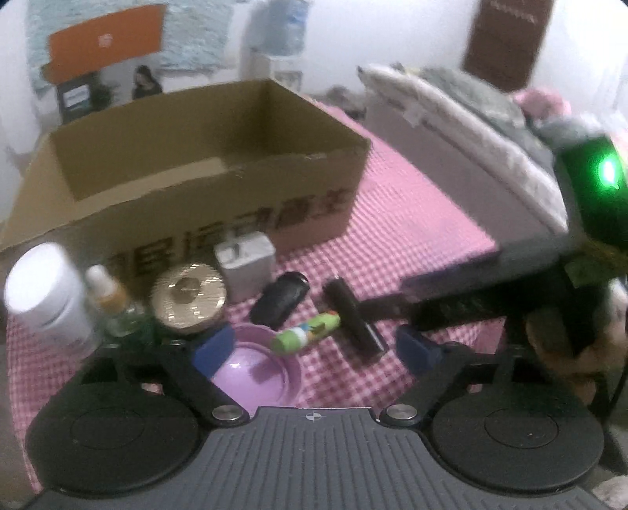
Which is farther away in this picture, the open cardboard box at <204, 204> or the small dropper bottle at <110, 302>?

The open cardboard box

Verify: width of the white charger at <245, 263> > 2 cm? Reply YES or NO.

YES

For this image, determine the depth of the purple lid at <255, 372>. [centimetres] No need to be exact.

20 cm

